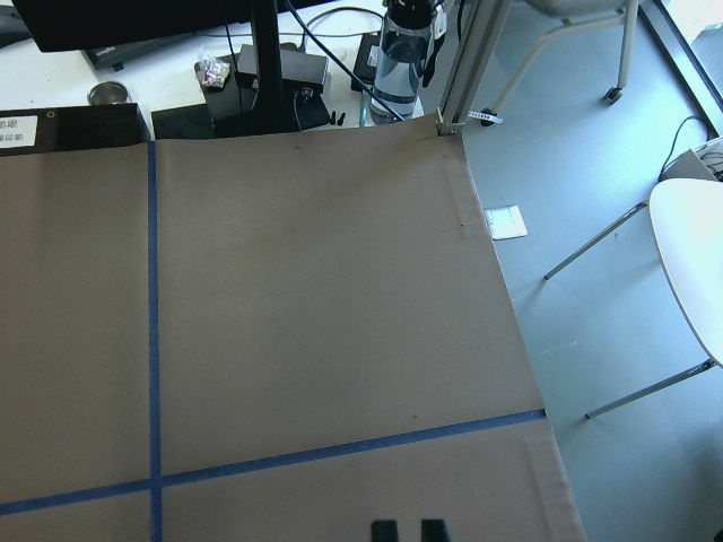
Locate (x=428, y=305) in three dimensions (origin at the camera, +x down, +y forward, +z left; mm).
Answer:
(42, 601, -76)

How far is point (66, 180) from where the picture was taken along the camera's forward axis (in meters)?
0.626

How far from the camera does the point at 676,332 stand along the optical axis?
160.0cm

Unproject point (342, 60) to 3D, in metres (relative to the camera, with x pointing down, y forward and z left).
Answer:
(-0.351, 0.876, 0.034)

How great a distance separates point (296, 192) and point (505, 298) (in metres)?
0.284

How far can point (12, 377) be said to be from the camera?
1.719ft

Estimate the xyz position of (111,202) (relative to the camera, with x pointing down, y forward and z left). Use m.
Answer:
(-0.079, 0.619, 0.298)

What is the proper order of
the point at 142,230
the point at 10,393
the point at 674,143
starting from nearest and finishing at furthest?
the point at 10,393
the point at 142,230
the point at 674,143

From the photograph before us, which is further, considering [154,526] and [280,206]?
[280,206]

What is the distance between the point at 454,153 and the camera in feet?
2.286

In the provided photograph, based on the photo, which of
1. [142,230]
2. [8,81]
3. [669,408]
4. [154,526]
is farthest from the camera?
[669,408]

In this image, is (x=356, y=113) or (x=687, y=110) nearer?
(x=356, y=113)

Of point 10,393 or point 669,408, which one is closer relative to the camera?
point 10,393

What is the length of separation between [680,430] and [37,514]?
157.4cm

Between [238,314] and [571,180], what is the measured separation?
5.073 feet

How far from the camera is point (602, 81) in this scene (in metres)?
2.022

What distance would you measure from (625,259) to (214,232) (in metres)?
1.490

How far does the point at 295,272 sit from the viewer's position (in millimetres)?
604

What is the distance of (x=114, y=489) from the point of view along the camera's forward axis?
49.0 cm

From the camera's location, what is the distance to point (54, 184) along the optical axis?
622mm

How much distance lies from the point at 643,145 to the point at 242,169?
5.740ft

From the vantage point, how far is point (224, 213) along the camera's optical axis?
0.627 metres

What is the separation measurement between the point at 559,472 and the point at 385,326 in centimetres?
23.3
